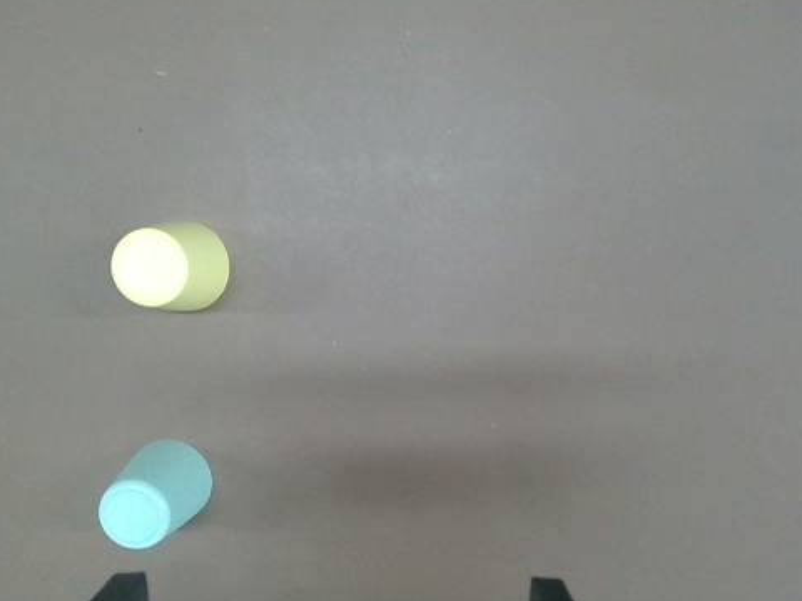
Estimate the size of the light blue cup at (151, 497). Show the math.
True span ≈ 9.8 cm
Opposite edges: (111, 538), (197, 452)
Apparent span = √((197 − 111)² + (538 − 452)²) = 122 px
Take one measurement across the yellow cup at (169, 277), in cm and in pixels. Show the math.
True span ≈ 6.4 cm
Opposite edges: (169, 222), (169, 309)
Apparent span = 309 − 222 = 87 px
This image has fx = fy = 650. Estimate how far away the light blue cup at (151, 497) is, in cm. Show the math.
Depth = focal length × true span ÷ apparent span = 650 × 9.8 ÷ 122 = 52.2 cm
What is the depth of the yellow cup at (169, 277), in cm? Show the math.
Depth = focal length × true span ÷ apparent span = 650 × 6.4 ÷ 87 = 47.8 cm
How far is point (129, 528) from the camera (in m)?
0.50
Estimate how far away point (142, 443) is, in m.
0.57
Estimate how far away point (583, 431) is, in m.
0.56
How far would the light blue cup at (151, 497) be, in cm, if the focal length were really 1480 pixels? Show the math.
Depth = focal length × true span ÷ apparent span = 1480 × 9.8 ÷ 122 = 118.9 cm
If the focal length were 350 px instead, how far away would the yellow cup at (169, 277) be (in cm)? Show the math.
Depth = focal length × true span ÷ apparent span = 350 × 6.4 ÷ 87 = 25.7 cm
